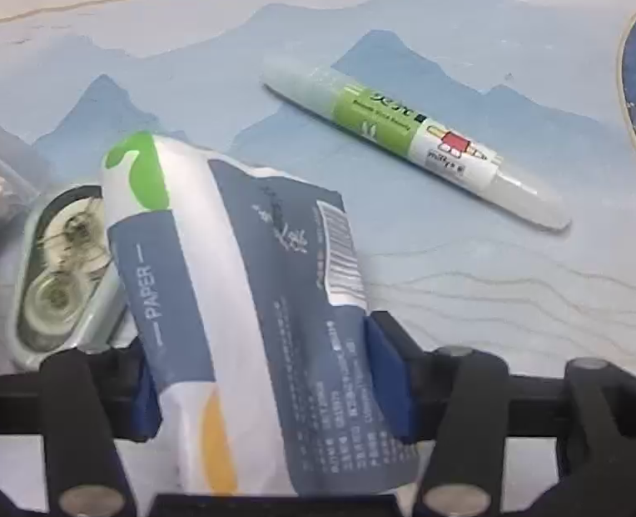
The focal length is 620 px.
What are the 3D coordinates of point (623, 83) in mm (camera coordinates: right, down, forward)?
(148, -79, 264)

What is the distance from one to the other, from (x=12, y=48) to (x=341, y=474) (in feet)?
0.942

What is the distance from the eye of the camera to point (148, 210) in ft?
0.408

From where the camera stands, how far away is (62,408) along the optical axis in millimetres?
79

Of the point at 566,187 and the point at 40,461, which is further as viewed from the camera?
the point at 566,187

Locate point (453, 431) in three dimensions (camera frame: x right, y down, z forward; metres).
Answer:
(0.017, 0.022, 0.076)

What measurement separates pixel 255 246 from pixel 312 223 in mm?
23

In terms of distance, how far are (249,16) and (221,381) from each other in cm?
23.4

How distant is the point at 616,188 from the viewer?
235mm

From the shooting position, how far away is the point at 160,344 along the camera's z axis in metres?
0.111

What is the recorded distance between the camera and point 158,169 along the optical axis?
0.131 meters

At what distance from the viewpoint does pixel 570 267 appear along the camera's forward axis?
0.721 ft

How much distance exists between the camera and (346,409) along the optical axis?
0.124m

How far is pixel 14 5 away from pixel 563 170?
309 millimetres

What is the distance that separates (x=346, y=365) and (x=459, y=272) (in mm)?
105

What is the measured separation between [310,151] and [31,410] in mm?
180

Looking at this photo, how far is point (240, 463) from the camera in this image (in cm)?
10.4

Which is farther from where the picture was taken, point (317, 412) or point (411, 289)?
point (411, 289)

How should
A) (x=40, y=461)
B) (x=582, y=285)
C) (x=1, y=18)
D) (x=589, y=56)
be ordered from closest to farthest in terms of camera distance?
(x=40, y=461) → (x=582, y=285) → (x=589, y=56) → (x=1, y=18)

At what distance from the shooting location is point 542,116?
10.06 inches

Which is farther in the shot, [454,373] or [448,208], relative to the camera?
[448,208]

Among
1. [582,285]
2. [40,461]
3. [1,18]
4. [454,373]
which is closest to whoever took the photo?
[454,373]

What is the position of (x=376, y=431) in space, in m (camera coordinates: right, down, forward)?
(0.012, 0.036, 0.124)
